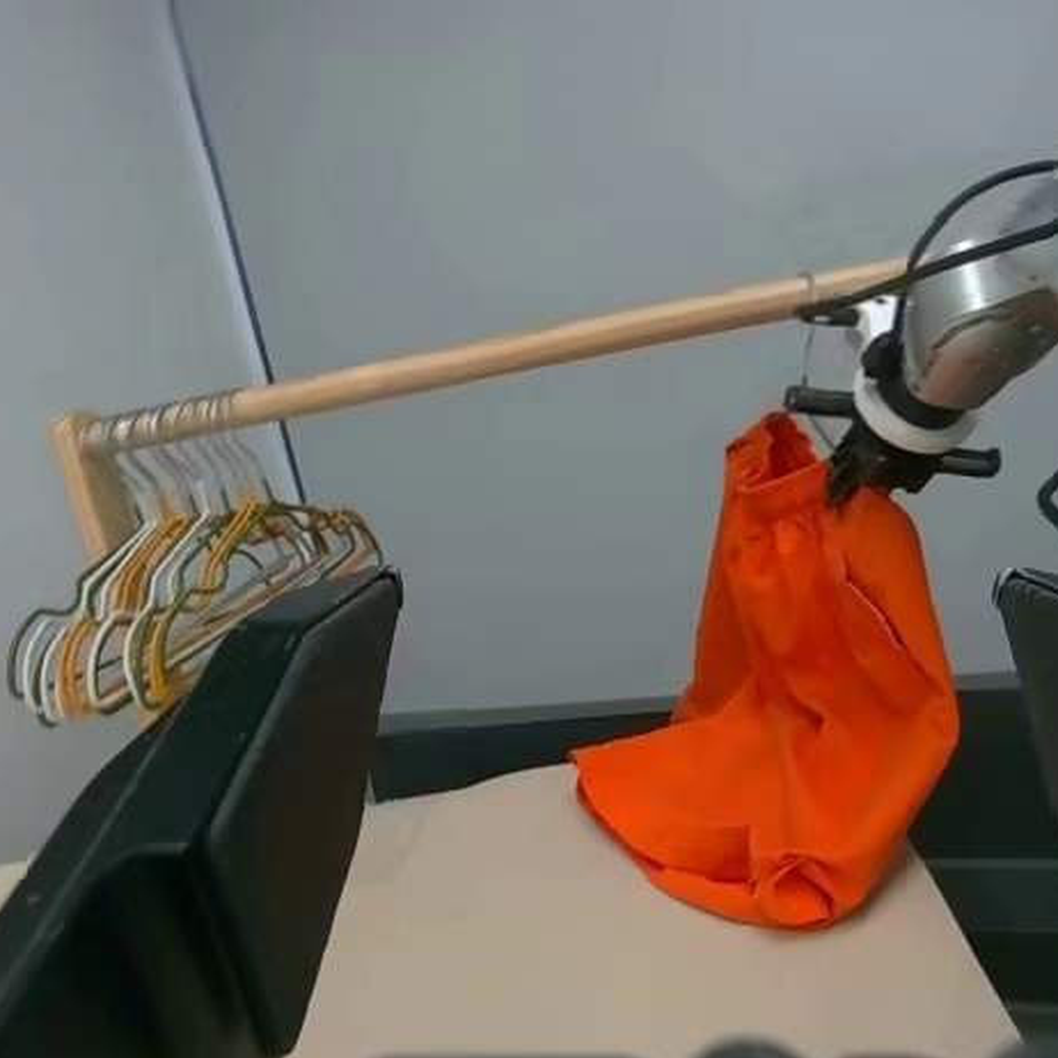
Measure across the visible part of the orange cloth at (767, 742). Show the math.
Real size ≈ 24.8 cm
Opposite edges: (687, 901), (890, 501)
Size in the image = √((890 - 687)² + (901 - 501)²) = 449 px
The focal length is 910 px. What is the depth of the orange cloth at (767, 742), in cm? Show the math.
Depth = focal length · real size / size in the image = 910 · 24.8 / 449 = 50.3 cm
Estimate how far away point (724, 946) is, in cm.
44.7
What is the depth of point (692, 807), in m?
0.54
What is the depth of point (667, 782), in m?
0.57
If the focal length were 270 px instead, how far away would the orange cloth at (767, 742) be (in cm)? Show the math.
Depth = focal length · real size / size in the image = 270 · 24.8 / 449 = 14.9 cm
